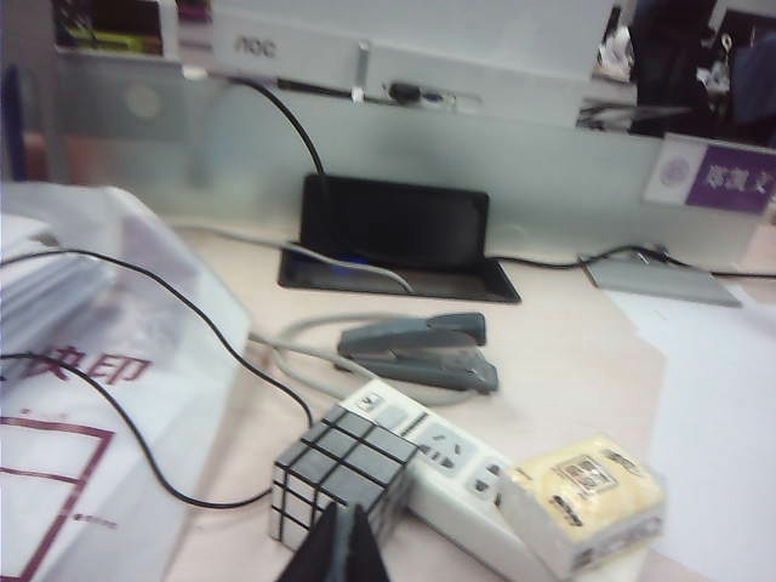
- Is the stapler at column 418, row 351 narrower than 9 centimetres or not?
1: Yes 2: No
- 1
- With the power strip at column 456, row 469 as the fixed target, is the stapler moved down or up in the image?
1: down 2: up
- 1
- Moving the cube at column 348, row 461 so it sits at the stapler: farther from the camera, or closer to the camera?
1: closer 2: farther
- 2
- To get to the stapler, what vertical direction in the photo does the cube at column 348, row 461 need to move in?
1: down 2: up
- 2
